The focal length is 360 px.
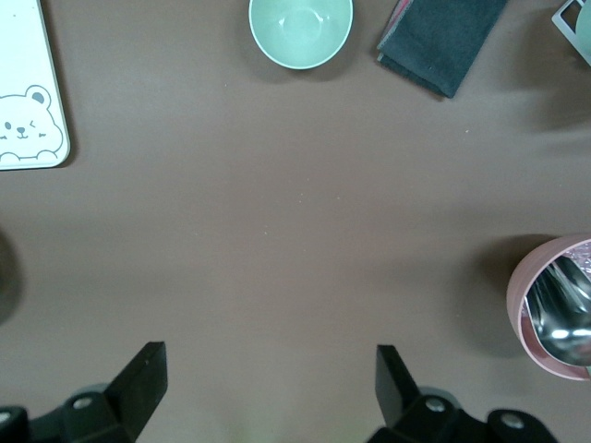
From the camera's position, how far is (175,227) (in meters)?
0.526

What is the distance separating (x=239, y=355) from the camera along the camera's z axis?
572mm

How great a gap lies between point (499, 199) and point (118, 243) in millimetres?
556

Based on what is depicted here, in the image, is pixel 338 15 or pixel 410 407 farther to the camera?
pixel 338 15

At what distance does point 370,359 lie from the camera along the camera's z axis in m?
0.563

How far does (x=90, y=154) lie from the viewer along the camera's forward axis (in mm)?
507

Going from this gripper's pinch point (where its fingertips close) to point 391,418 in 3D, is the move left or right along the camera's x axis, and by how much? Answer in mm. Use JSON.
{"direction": "right", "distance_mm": 43}

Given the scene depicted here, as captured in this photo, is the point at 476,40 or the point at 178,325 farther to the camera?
the point at 178,325

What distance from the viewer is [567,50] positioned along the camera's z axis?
0.449m

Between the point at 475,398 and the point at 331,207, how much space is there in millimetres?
392

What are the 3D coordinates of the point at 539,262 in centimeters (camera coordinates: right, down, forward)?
(29.9, 4.9, 43.7)

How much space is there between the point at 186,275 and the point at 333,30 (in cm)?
39.5

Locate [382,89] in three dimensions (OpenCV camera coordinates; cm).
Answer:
(11.2, -17.5, 46.9)

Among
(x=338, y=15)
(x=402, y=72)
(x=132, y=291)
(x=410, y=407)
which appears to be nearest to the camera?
(x=410, y=407)

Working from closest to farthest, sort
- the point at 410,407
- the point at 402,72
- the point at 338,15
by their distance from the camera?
the point at 410,407 < the point at 338,15 < the point at 402,72

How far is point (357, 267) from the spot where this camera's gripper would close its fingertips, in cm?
37.8

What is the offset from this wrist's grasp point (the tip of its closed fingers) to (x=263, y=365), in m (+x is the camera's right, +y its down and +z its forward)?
(-0.044, 0.171, 0.411)

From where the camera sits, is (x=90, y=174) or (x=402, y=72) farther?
(x=90, y=174)

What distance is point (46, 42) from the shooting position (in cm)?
47.2

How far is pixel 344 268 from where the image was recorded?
0.529 m

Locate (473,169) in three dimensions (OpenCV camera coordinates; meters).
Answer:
(0.241, -0.074, 0.487)

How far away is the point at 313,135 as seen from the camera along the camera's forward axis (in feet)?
1.596

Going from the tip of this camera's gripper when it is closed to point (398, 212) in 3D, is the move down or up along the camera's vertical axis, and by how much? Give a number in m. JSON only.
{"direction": "up", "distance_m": 0.074}

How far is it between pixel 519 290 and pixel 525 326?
0.185 feet

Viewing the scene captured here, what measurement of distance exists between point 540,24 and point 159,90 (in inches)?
19.60

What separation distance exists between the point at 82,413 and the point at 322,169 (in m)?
0.428

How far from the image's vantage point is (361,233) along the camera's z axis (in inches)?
20.30
